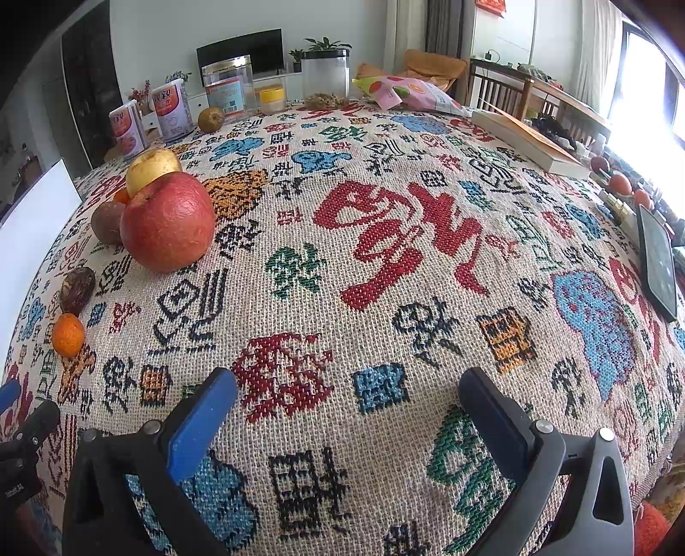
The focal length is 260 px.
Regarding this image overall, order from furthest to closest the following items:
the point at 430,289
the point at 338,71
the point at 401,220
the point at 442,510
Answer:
the point at 338,71 → the point at 401,220 → the point at 430,289 → the point at 442,510

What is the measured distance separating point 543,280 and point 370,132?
0.266 meters

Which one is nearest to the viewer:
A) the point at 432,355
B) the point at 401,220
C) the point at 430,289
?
the point at 432,355

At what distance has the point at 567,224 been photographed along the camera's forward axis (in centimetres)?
18.7

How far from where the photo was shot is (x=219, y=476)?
82mm

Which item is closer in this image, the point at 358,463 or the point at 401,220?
the point at 358,463

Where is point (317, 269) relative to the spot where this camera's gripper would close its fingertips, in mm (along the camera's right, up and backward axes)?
(-17, 51, -20)

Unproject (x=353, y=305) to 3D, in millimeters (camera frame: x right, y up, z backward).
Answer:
(4, -6, -135)

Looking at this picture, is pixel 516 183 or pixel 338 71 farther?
pixel 338 71

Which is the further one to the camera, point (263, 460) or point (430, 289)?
point (430, 289)

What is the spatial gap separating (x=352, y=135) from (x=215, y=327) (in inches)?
10.89

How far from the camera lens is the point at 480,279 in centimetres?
14.4

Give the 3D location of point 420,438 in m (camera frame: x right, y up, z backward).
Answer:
(0.031, -0.059, -0.094)

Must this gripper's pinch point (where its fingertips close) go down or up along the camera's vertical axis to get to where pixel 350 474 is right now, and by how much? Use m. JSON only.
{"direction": "down", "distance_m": 0.034}

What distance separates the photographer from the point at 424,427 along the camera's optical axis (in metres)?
0.097

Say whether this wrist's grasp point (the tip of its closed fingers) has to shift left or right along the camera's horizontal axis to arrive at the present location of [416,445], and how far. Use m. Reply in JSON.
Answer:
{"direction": "right", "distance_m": 0.028}

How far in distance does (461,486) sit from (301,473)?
6.6 centimetres

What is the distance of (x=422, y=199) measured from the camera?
0.194 meters

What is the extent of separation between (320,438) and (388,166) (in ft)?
0.730

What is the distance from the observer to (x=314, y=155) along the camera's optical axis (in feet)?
0.798

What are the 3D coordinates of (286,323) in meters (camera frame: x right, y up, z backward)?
(-0.030, -0.014, -0.128)

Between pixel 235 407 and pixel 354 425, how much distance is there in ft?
0.173

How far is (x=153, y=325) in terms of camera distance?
125 millimetres

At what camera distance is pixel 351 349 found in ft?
0.392

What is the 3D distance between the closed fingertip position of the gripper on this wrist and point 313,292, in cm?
4.3

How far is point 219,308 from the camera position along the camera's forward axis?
13.3cm

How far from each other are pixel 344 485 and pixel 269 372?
6.0 centimetres
